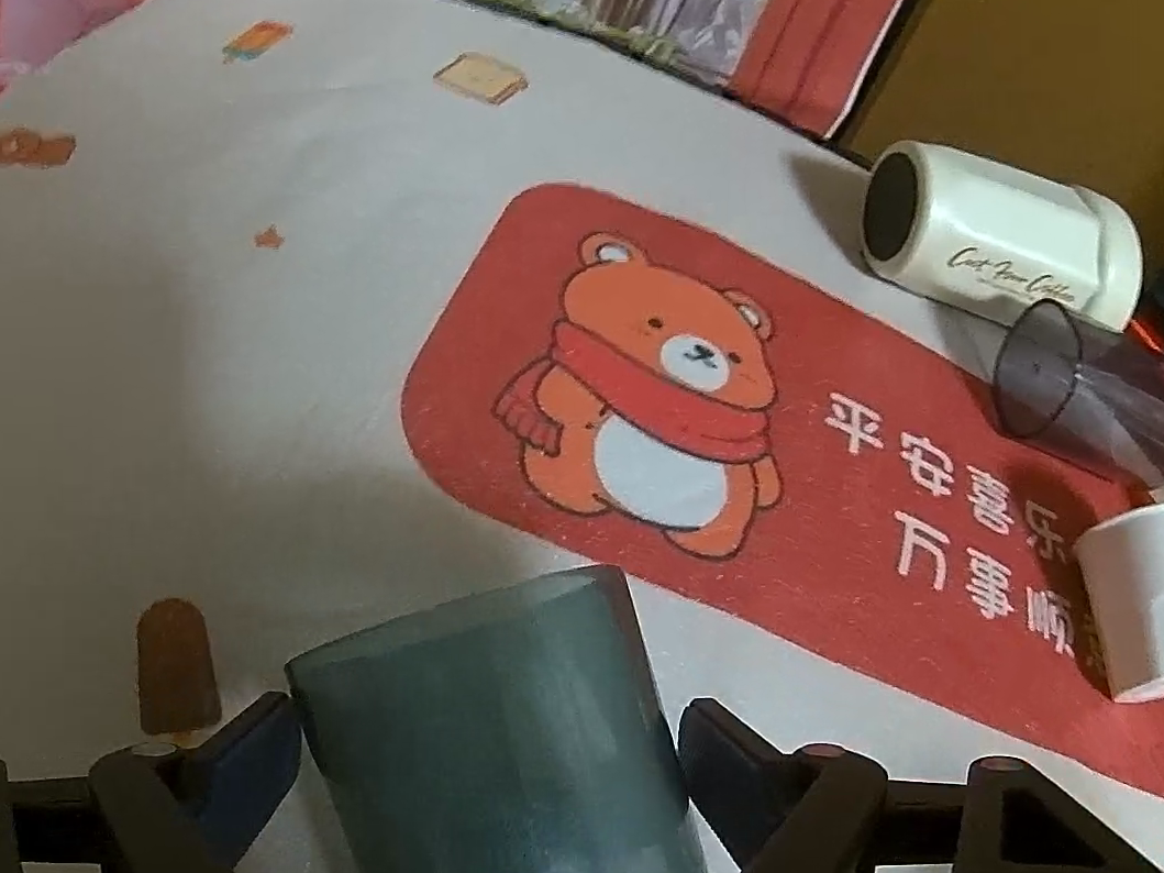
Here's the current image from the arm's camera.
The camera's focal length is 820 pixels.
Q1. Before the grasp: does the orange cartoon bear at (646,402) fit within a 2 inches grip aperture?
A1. no

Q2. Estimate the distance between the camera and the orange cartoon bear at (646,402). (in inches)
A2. about 10.7 inches

